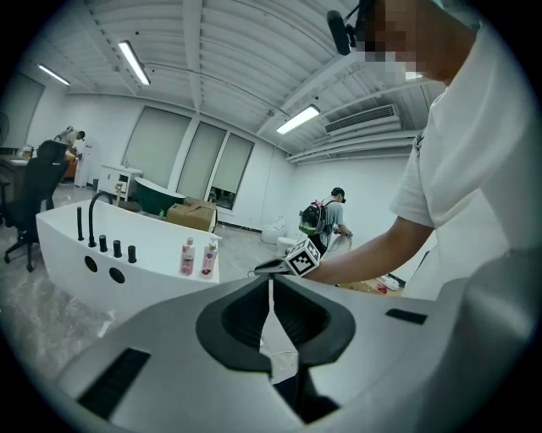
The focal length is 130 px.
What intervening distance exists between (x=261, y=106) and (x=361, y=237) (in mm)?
3166

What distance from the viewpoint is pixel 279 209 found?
4097 mm

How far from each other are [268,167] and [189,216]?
8.798 feet

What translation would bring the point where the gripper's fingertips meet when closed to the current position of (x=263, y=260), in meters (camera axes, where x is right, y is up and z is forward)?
(-0.141, -0.772, 2.194)

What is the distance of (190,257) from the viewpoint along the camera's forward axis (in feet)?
1.825

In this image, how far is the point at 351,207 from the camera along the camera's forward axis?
2.190 meters

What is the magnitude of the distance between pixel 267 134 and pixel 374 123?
2.605 metres

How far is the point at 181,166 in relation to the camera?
2.729m

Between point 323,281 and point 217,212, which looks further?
point 217,212

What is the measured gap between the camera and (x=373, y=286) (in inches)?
36.68

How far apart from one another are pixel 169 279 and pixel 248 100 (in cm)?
305.8

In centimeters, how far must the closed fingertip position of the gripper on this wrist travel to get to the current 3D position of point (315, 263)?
23.5

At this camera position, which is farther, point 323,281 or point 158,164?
point 158,164

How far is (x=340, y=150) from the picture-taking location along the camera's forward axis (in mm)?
2188

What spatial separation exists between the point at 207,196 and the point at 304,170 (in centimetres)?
286.5

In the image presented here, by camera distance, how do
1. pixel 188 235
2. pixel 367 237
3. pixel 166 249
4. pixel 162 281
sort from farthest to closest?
pixel 367 237 → pixel 188 235 → pixel 166 249 → pixel 162 281

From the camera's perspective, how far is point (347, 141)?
6.173 ft

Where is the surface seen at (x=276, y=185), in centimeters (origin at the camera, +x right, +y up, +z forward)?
(17.3, 94.4, 390.5)

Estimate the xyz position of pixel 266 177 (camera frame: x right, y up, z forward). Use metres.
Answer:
(-0.138, 1.166, 3.738)

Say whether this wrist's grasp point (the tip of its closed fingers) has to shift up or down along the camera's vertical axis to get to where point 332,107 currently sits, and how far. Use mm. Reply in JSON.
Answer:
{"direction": "up", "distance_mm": 1823}

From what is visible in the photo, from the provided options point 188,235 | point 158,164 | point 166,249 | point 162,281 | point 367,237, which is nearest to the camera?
point 162,281

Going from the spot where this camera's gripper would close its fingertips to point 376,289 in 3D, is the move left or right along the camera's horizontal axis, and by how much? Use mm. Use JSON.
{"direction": "right", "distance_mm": 960}

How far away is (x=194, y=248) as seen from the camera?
0.564 metres

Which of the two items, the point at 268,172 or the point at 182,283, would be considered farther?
the point at 268,172

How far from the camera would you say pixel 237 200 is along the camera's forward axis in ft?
11.732

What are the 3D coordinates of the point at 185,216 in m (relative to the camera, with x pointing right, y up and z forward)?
(-1.327, -0.003, 1.785)

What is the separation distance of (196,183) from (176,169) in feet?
2.097
